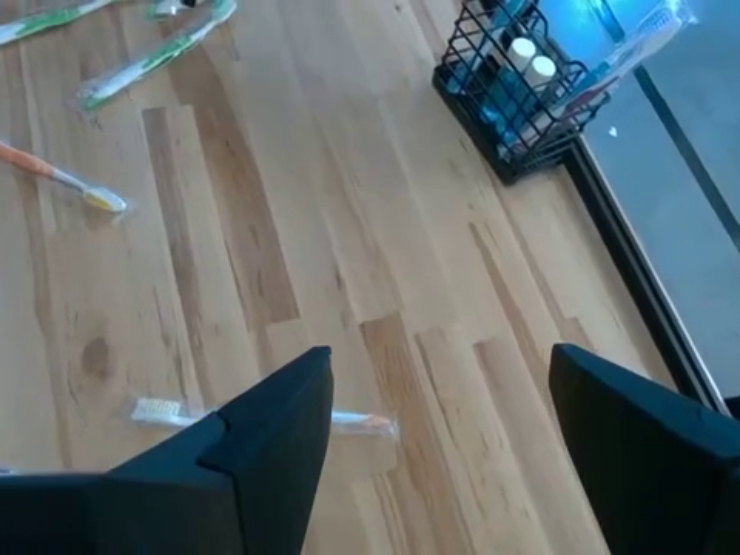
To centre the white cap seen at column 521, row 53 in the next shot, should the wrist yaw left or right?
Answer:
right
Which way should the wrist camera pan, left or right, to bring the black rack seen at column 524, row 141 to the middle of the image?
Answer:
right
